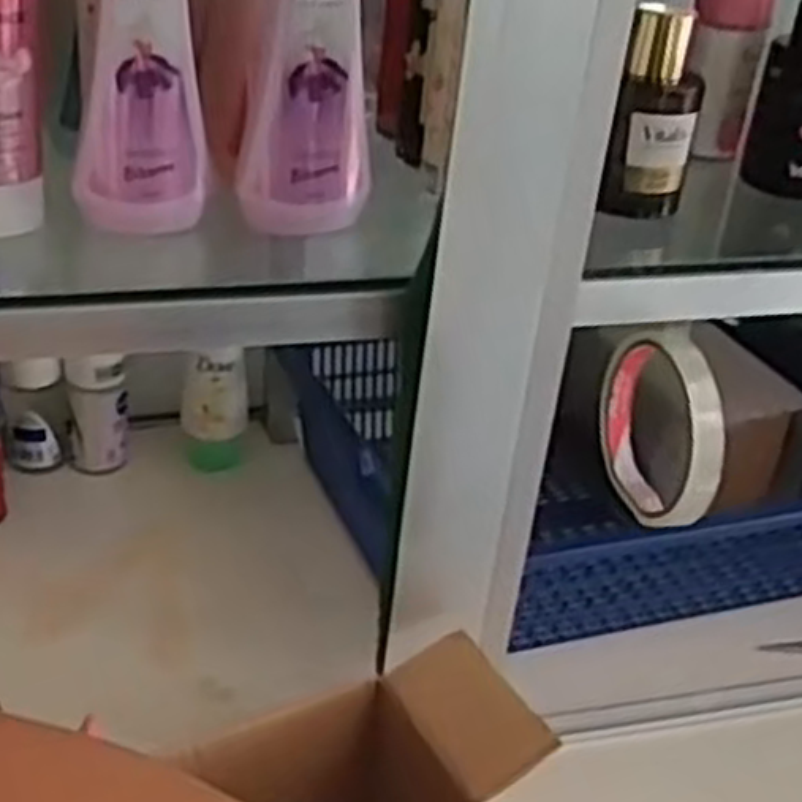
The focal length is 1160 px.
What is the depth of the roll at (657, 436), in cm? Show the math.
Edges: (654, 328), (670, 528)
Physical size ~ 8.9 cm
Size in the image = sqrt((670 - 654)**2 + (528 - 328)**2) = 201 px
Depth = focal length * physical size / size in the image = 1160 * 8.9 / 201 = 51.4 cm
